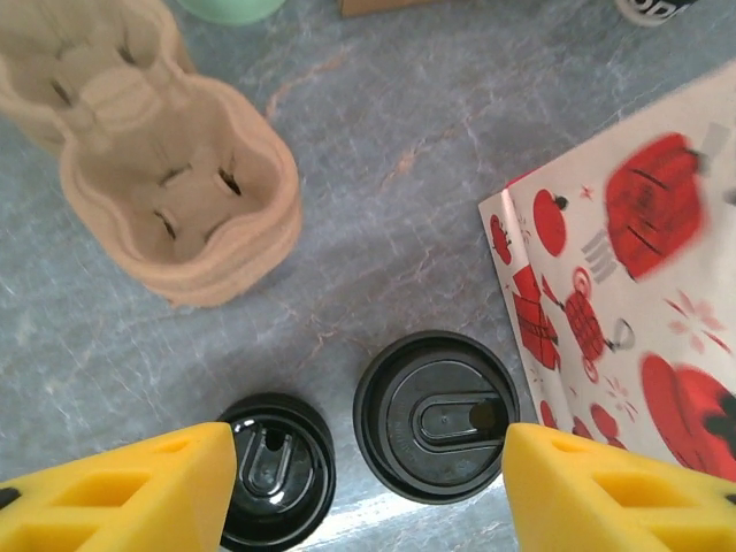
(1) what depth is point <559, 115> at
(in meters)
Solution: approx. 0.382 meters
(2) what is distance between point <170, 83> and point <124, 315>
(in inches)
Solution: approx. 6.7 inches
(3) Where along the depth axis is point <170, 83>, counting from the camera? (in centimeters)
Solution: approx. 24.5 centimeters
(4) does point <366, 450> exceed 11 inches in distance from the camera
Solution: no
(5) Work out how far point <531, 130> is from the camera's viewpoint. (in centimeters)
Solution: approx. 37.8 centimeters
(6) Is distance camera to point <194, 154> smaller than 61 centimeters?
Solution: yes
